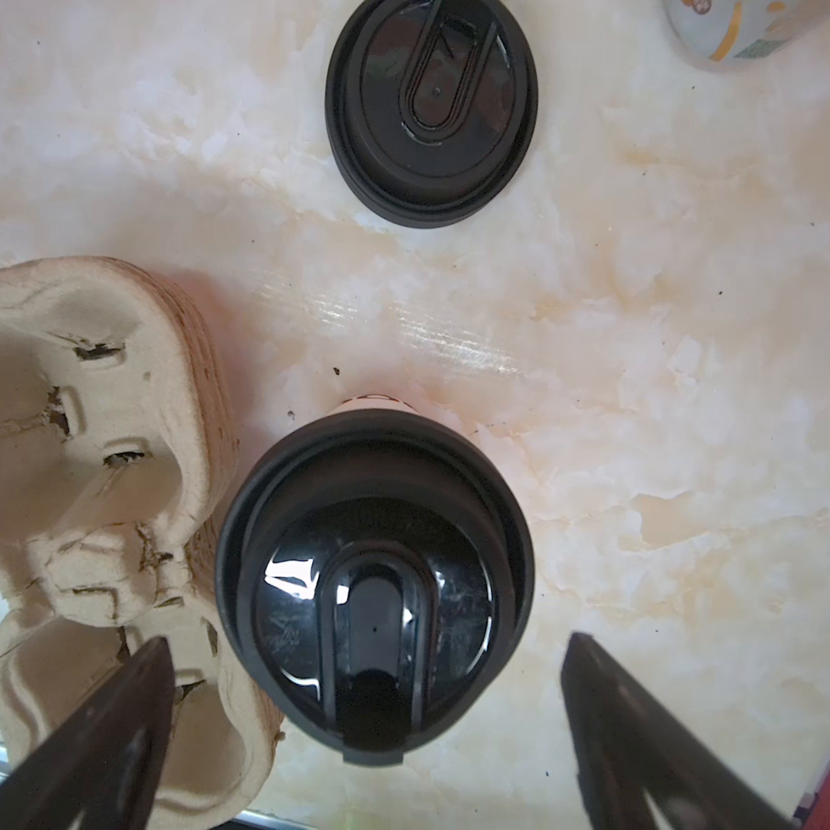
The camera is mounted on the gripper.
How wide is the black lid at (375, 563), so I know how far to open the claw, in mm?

79 mm

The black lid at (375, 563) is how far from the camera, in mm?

112 mm

